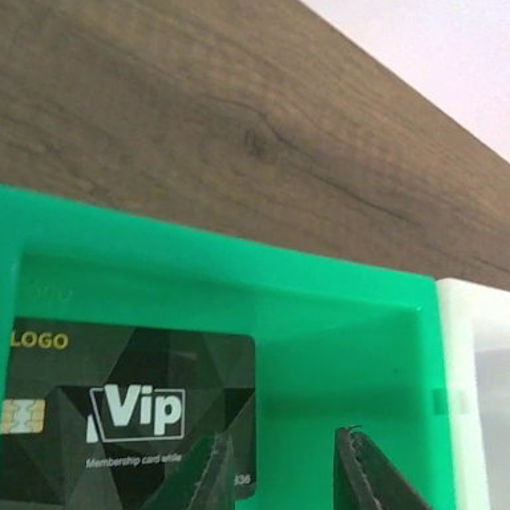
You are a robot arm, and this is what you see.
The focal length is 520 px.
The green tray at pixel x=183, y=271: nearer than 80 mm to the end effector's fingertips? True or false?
true

